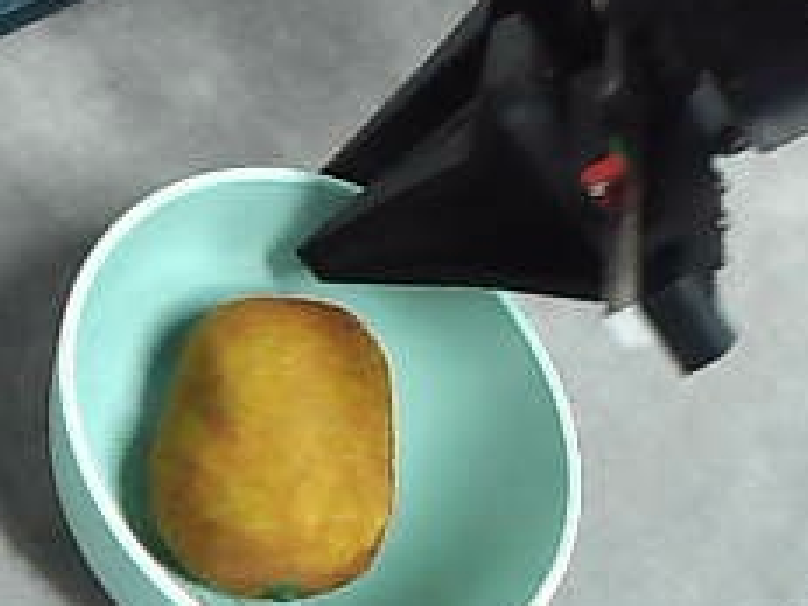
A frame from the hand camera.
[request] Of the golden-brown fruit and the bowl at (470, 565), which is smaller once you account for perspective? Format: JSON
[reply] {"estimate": "golden-brown fruit"}
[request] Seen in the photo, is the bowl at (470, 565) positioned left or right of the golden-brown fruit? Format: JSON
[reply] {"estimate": "right"}
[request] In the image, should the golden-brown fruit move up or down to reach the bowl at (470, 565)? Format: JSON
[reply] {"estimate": "down"}
